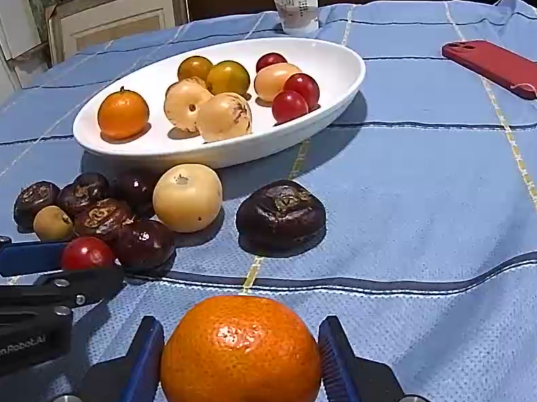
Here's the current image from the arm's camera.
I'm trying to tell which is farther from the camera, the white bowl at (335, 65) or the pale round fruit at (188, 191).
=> white bowl
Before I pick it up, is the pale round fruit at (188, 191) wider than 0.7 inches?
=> yes
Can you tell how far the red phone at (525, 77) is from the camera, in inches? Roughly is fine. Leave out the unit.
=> 13
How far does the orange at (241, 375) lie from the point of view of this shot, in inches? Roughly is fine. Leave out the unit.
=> 4
